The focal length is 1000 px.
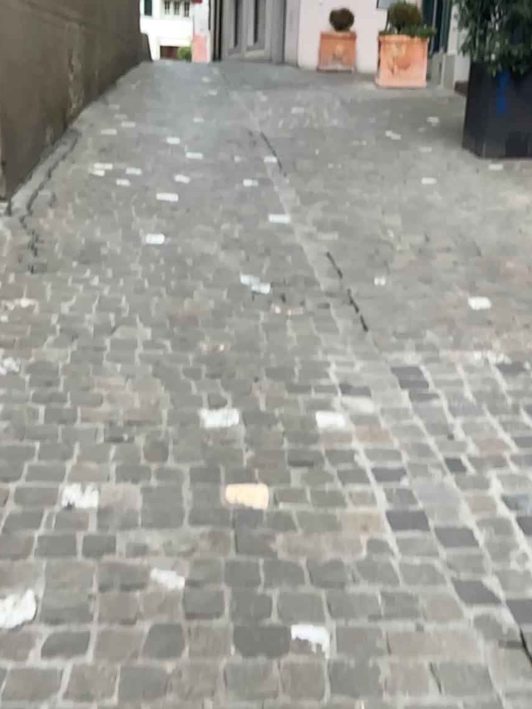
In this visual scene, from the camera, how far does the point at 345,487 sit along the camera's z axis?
2.58 metres

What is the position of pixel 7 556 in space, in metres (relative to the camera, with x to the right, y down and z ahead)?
(-0.56, 0.44, 2.18)

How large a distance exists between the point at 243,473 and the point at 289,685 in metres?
0.82

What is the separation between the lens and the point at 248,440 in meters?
2.79

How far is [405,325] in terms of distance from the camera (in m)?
3.73

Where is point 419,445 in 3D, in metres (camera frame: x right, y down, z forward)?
(0.44, 0.26, 2.82)

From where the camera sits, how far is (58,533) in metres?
2.27

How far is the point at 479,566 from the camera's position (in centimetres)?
228

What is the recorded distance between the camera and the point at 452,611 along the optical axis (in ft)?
6.93

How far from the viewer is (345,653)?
196 centimetres

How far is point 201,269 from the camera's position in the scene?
4198 millimetres

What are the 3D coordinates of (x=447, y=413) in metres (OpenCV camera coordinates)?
(0.55, 0.18, 3.03)

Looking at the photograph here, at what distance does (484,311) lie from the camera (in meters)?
3.90
